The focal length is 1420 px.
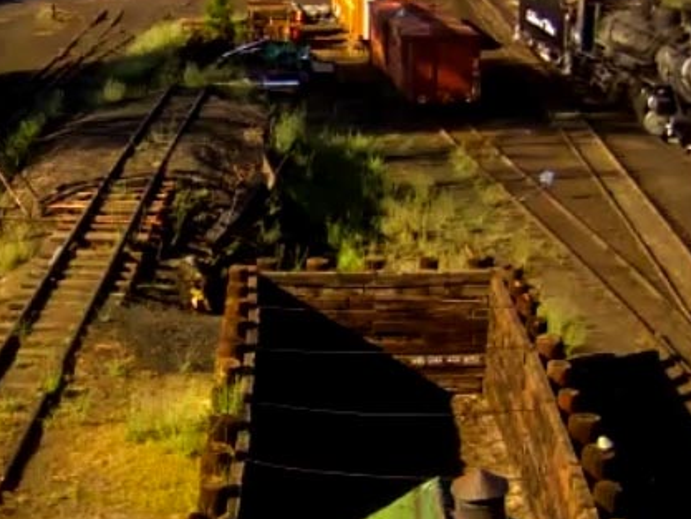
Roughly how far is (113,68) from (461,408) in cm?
1838

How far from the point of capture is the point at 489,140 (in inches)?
1023

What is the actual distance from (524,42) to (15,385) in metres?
24.1

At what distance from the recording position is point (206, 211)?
63.2 feet

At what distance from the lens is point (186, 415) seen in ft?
40.3

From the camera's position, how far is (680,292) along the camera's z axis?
18043mm

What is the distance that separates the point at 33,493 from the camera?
11.1 meters

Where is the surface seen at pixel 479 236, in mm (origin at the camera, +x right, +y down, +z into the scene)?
(1857, -325, 20074)

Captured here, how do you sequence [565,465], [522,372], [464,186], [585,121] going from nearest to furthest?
1. [565,465]
2. [522,372]
3. [464,186]
4. [585,121]

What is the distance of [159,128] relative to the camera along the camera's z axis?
23438 millimetres

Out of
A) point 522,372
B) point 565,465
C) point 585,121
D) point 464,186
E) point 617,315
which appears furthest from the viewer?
point 585,121

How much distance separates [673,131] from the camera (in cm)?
2521

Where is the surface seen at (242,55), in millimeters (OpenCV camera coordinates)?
(-2242, -4456, 31020)

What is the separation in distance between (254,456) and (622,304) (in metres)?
7.34

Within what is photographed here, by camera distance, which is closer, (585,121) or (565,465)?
(565,465)

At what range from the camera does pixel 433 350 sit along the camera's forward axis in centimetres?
1450

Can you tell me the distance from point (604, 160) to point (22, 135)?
9824 mm

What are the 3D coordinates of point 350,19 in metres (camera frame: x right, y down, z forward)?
(0.12, -6.01, 35.69)

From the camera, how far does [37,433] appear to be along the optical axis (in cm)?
1215

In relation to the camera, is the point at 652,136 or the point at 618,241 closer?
the point at 618,241

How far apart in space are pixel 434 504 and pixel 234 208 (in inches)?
582

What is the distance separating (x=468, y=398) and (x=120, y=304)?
391 cm

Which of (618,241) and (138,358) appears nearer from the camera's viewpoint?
(138,358)
